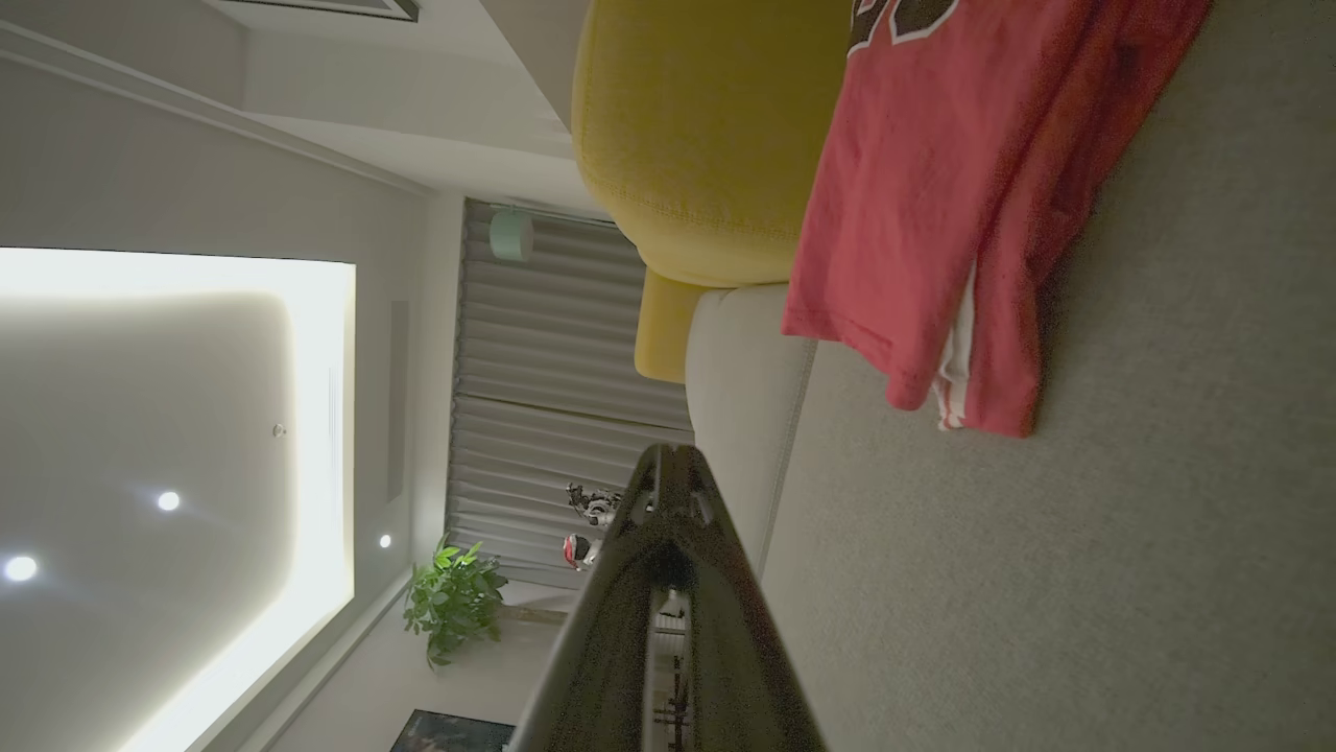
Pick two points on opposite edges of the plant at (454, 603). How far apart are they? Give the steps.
Real size ~ 60.3 cm
Opposite edges: (407, 596), (496, 610)
Apparent size = sqrt((496 - 407)**2 + (610 - 596)**2) = 90 px
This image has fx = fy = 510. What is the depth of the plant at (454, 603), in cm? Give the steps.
Depth = focal length * real size / apparent size = 510 * 60.3 / 90 = 341.7 cm
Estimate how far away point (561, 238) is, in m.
3.712
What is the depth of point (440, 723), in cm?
283.8
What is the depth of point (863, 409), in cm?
32.8
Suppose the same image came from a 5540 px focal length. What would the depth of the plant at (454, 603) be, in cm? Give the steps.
Depth = focal length * real size / apparent size = 5540 * 60.3 / 90 = 3711.8 cm
